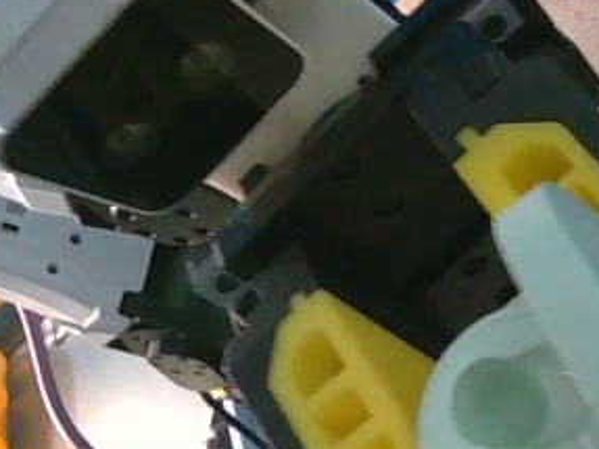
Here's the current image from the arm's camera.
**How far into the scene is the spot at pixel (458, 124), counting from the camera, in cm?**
14.7 cm

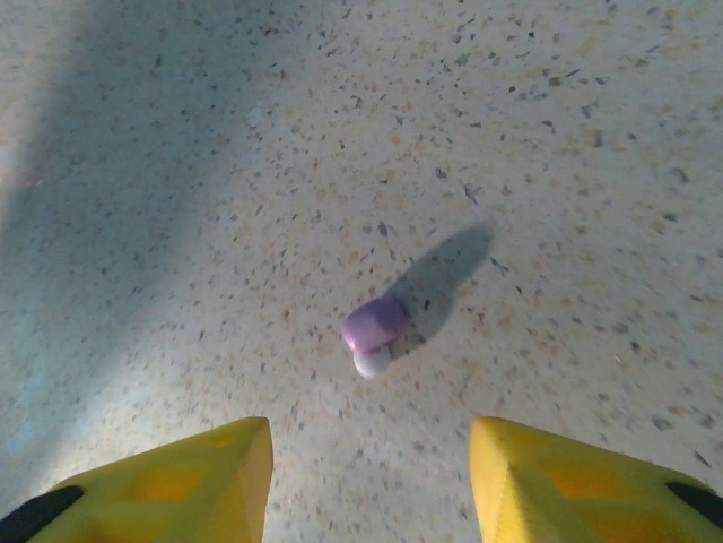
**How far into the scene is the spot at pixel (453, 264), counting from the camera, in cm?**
14.1 cm

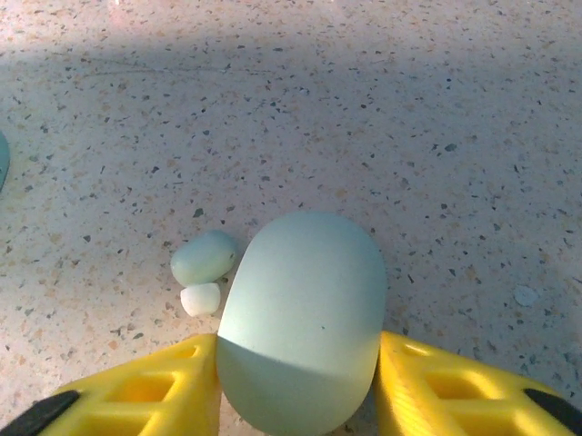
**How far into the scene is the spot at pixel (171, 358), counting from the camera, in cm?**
7.7 cm

